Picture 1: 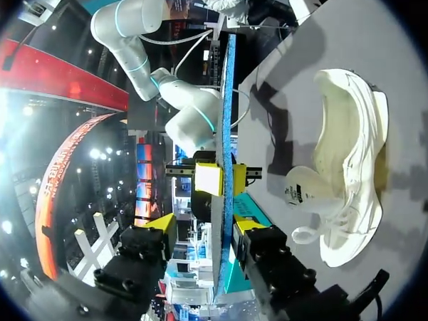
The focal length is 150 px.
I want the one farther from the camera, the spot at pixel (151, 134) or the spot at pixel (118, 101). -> spot at pixel (151, 134)
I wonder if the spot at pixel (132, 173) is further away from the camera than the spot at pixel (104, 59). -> Yes
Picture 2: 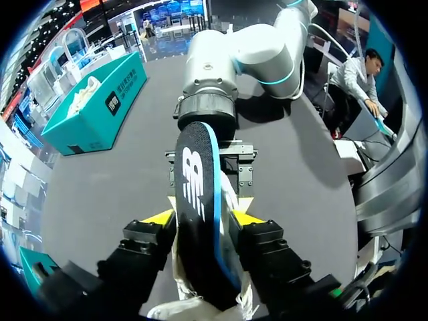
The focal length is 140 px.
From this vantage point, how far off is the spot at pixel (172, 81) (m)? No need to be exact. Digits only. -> 0.4
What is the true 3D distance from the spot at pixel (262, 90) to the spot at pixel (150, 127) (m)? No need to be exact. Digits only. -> 0.4
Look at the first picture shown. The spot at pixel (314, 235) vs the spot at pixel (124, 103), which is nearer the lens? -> spot at pixel (314, 235)
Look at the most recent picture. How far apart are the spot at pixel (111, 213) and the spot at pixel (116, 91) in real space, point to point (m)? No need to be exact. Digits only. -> 0.3
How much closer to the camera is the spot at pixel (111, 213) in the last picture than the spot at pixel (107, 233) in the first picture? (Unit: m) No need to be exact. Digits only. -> 3.5
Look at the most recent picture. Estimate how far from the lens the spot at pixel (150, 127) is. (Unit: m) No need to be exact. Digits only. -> 0.3
